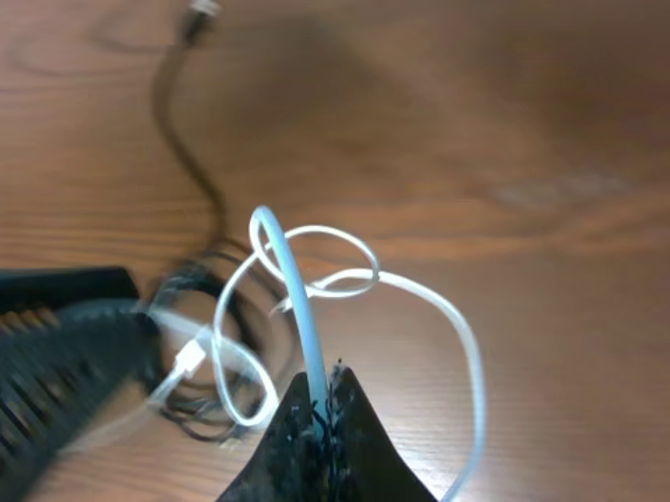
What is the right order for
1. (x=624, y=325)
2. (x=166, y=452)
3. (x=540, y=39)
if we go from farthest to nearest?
1. (x=166, y=452)
2. (x=540, y=39)
3. (x=624, y=325)

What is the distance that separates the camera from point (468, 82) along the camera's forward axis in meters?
0.335

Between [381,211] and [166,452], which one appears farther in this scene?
[166,452]

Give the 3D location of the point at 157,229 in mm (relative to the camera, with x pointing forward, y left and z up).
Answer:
(395, 158, 19)

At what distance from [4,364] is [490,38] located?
350mm

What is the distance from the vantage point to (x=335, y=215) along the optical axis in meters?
0.353

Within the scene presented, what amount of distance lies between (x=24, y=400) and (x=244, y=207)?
0.272 meters

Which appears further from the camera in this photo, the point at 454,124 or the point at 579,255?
the point at 454,124

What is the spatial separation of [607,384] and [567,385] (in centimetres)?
2.4

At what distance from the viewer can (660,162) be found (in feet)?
0.983

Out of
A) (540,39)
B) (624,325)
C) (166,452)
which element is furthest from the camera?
(166,452)

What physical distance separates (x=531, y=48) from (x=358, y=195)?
0.160 m

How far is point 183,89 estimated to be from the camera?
0.398 m

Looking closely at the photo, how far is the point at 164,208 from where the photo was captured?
39.4 cm

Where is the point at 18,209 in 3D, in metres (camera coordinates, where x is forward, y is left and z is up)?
(0.439, 0.320, 0.042)

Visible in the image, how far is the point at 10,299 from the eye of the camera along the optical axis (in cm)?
14.1

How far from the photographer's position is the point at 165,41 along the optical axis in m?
0.408

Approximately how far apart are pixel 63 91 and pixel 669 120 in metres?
0.510

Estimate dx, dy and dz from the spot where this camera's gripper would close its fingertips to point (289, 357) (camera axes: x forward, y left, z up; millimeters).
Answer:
(259, 31, -49)

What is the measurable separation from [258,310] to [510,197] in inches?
8.13

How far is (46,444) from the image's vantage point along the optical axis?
11.7cm

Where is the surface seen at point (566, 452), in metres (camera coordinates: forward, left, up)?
(0.301, -0.150, -0.131)

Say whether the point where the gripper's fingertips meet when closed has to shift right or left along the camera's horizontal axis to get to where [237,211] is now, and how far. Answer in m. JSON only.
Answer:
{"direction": "left", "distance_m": 0.076}

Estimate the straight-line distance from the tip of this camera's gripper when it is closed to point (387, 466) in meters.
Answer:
0.036

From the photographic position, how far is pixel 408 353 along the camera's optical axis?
0.332 meters

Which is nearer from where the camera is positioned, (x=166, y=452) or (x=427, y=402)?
(x=427, y=402)

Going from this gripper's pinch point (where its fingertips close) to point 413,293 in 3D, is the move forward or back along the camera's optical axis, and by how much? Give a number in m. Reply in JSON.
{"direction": "forward", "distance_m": 0.239}
